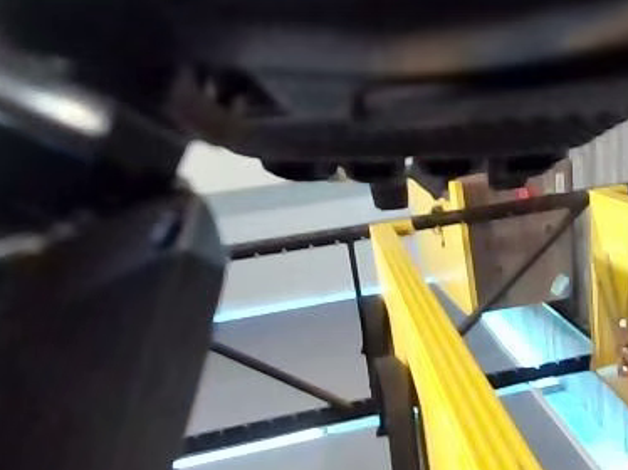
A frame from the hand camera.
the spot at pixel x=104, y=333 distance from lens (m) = 0.053
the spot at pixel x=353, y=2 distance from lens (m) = 0.046
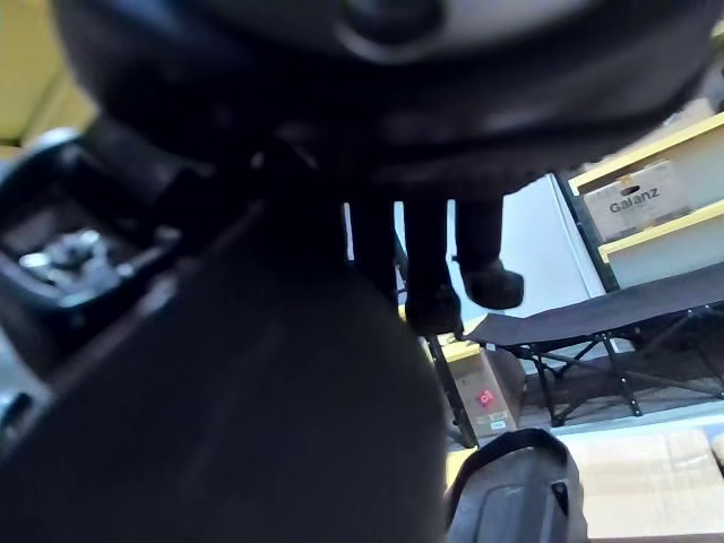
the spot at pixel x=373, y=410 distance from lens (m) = 0.063
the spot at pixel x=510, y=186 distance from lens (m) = 0.067
